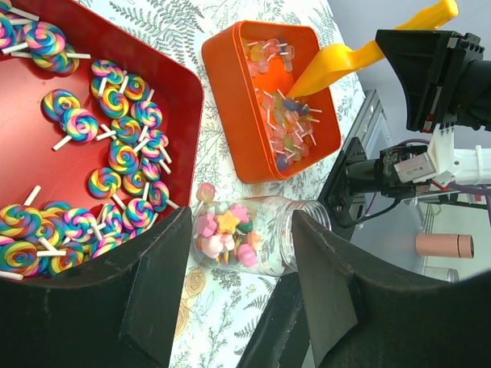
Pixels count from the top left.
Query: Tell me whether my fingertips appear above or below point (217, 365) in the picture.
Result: Above.
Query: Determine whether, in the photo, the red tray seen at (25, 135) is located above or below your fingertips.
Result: Above.
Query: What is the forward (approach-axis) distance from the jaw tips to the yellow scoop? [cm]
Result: 28.2 centimeters.
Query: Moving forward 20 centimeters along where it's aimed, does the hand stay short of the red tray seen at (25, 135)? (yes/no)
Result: No.
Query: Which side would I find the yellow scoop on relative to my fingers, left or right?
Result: Right.
